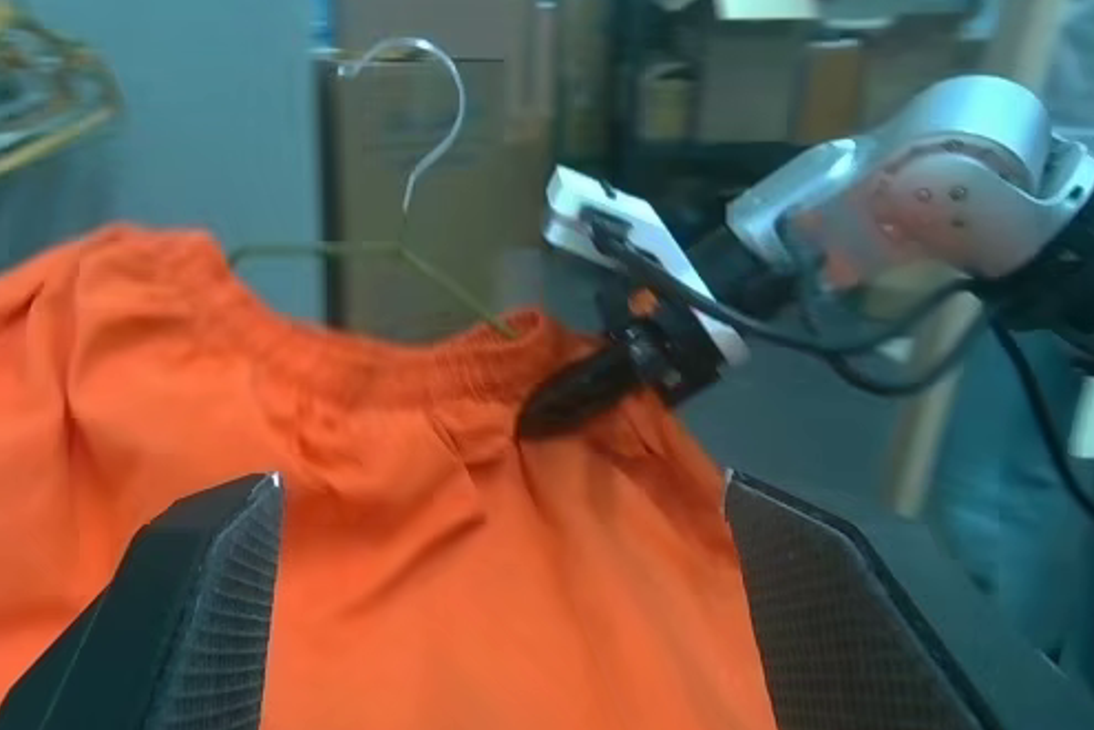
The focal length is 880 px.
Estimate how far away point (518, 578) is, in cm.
38.0
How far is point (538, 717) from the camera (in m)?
0.316
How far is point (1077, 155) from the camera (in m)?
0.320
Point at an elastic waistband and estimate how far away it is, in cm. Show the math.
Pixel: (381, 379)
Opposite edges: (180, 295), (542, 379)
Size in pixels = √((542 - 180)² + (379 - 295)²) = 372 px
Real size ≈ 16.7 cm
Distance from the camera = focal length · real size / size in pixels = 880 · 16.7 / 372 = 39.5 cm
